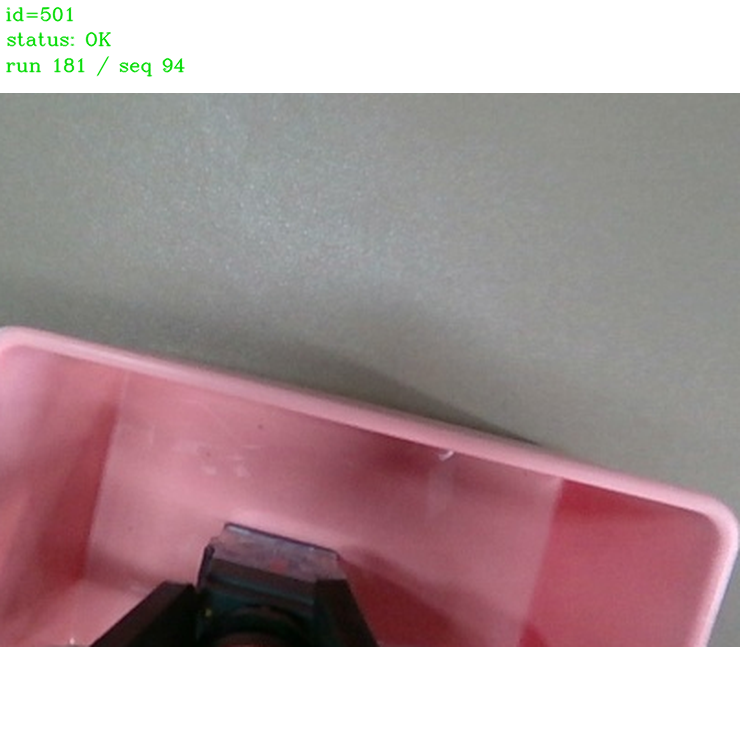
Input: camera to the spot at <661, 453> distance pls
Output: 20.6 cm
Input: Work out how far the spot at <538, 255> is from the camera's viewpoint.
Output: 19.9 cm
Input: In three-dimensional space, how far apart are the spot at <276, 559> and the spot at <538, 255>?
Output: 10.8 cm
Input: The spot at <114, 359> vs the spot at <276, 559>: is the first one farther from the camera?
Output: No
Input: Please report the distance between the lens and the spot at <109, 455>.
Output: 19.4 cm
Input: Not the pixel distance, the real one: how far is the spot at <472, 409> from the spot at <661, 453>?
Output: 5.4 cm
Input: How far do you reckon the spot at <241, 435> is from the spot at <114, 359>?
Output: 7.1 cm
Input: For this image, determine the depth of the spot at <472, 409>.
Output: 20.2 cm
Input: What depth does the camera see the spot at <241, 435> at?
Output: 19.7 cm
